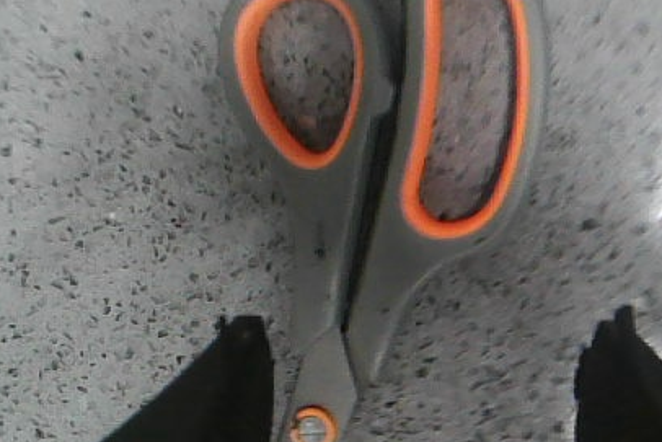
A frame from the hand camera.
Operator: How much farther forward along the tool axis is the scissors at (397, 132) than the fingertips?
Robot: about 7.8 centimetres
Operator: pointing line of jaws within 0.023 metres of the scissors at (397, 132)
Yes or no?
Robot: yes
